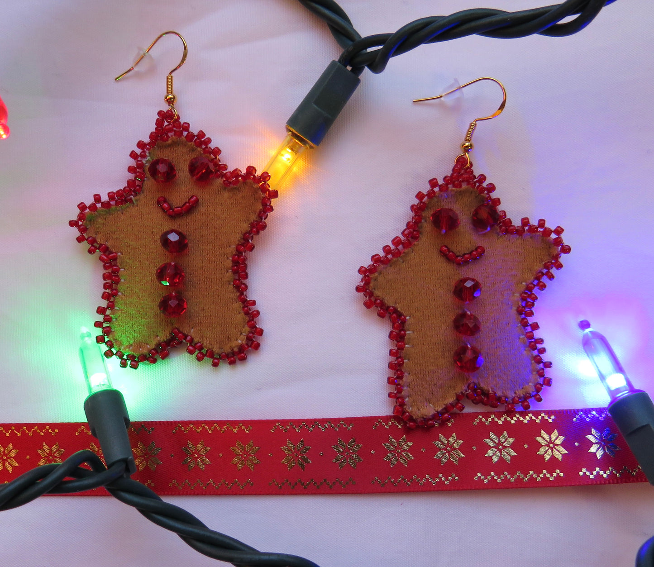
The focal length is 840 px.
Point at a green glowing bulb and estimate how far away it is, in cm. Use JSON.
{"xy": [93, 364], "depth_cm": 21.1}
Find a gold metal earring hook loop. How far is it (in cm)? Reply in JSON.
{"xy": [473, 123], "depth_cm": 22.3}
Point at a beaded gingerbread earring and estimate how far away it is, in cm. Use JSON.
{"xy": [464, 297], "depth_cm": 21.3}
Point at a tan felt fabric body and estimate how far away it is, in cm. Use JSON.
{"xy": [441, 307], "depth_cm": 21.7}
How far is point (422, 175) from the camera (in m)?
0.23
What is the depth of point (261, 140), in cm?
22.8
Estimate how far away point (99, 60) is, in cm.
23.1
